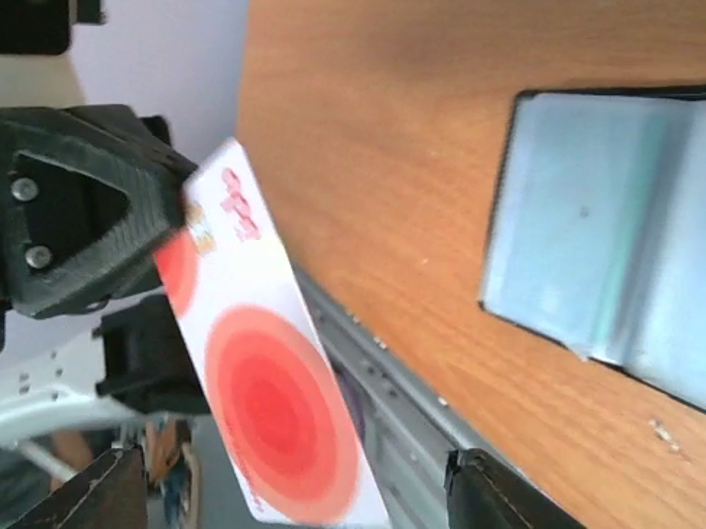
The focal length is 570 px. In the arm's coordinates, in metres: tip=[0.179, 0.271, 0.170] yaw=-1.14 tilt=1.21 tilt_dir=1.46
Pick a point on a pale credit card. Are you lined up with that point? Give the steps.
Pale credit card: at (301, 467)
Where the gripper would land, going straight down: right of the picture
Offset right in the picture ≈ -0.034 m
Offset up in the picture ≈ -0.009 m
Picture right, in the arm's axes = (cos(yaw), sin(yaw)) = (cos(-1.14), sin(-1.14)) = (0.418, -0.909)
Picture up, in the arm's axes = (-sin(yaw), cos(yaw)) = (0.909, 0.418)
Move = offset right * picture right + offset up * picture up = -0.034 * (0.418, -0.909) + (-0.009) * (0.909, 0.418) = (-0.022, 0.027) m
New position = tip + move = (0.179, 0.271) + (-0.022, 0.027) = (0.157, 0.298) m
Distance to move = sqrt((-0.022)^2 + 0.027^2) = 0.035 m
Lined up (within 0.02 m)? 0.035 >= 0.02, so no
